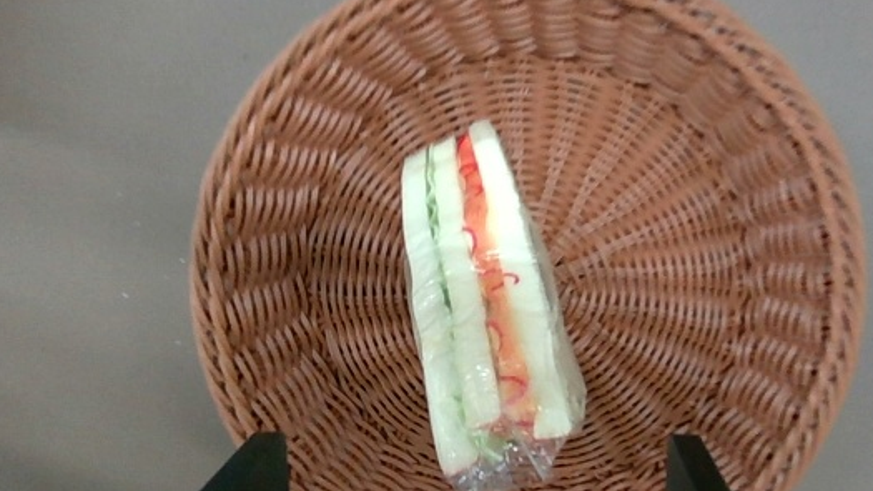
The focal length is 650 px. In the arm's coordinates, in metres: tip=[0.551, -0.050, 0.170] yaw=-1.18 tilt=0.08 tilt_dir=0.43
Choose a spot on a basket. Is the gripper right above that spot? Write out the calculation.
Basket: pixel (679, 163)
Spot straight below the gripper: (496, 365)
Gap right in the picture ~ 0.085 m
Gap up in the picture ~ 0.073 m
Picture right, in the arm's axes = (cos(yaw), sin(yaw)) = (cos(-1.18), sin(-1.18)) = (0.381, -0.925)
Picture up, in the arm's axes = (-sin(yaw), cos(yaw)) = (0.925, 0.381)
Move = gap right * picture right + gap up * picture up = 0.085 * (0.381, -0.925) + 0.073 * (0.925, 0.381) = (0.100, -0.051) m
Goal = tip + move = (0.551, -0.050) + (0.100, -0.051) = (0.651, -0.101) m
Length of the move = sqrt(0.100**2 + (-0.051)**2) = 0.112 m
Lined up (within 0.02 m)? 0.112 >= 0.02, so no
